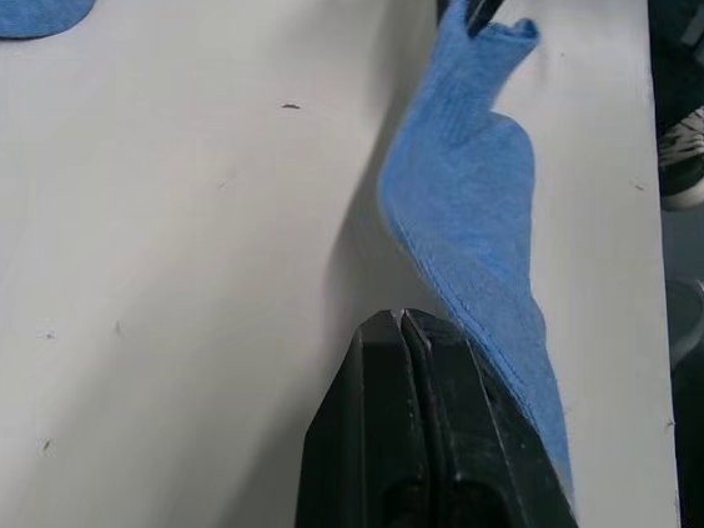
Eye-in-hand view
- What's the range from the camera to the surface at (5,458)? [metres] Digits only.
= 0.112
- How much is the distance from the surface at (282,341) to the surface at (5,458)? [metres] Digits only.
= 0.071
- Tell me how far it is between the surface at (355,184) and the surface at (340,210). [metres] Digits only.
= 0.014
